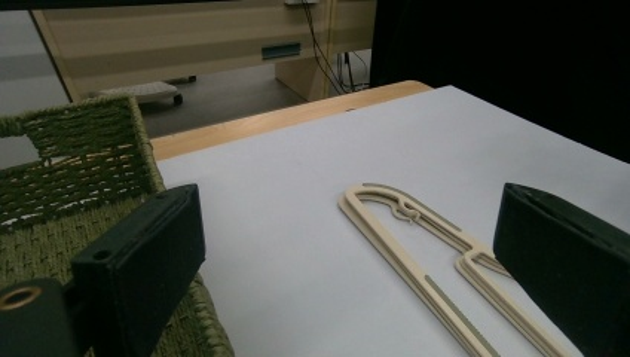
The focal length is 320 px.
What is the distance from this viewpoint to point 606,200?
16.53 inches

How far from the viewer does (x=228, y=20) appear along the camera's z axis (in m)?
1.382

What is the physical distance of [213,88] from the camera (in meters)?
2.041

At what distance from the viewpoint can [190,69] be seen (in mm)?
1410

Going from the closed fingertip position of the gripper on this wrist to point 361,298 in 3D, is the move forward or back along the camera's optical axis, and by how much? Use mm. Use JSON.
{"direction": "forward", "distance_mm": 177}

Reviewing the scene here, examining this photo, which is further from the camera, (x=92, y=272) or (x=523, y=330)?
(x=523, y=330)

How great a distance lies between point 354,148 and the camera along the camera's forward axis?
1.600ft

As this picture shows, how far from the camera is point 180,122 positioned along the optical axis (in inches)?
66.46

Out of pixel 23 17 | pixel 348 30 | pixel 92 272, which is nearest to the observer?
pixel 92 272

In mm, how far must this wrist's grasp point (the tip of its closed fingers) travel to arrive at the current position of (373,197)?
291

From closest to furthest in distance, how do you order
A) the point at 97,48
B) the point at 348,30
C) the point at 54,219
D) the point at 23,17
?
the point at 54,219 → the point at 23,17 → the point at 97,48 → the point at 348,30

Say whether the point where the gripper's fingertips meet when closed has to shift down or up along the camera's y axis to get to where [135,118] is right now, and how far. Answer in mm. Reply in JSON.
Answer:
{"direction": "up", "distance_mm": 62}

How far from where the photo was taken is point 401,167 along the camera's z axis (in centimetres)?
45.5

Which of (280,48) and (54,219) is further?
(280,48)

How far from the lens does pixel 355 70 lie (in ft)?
7.114

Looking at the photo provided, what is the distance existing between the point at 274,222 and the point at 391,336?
6.49 inches

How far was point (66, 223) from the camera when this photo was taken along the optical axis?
0.330 metres

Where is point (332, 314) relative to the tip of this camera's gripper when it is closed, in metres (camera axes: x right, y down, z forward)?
(0.005, 0.109, 0.162)

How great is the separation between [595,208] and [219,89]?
1.982m

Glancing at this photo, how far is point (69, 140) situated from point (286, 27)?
1.414 m

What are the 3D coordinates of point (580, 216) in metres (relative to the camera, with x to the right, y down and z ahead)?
(0.059, 0.008, 0.072)

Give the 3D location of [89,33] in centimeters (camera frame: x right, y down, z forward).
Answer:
(-80.9, -52.1, 114.8)

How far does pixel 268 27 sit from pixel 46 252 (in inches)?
55.88

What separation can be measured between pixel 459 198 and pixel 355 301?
20.8 centimetres

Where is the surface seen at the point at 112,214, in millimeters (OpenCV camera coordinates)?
(-217, 39, 342)

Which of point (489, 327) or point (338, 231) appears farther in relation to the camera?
point (338, 231)

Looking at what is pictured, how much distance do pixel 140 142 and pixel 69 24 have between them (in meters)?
1.190
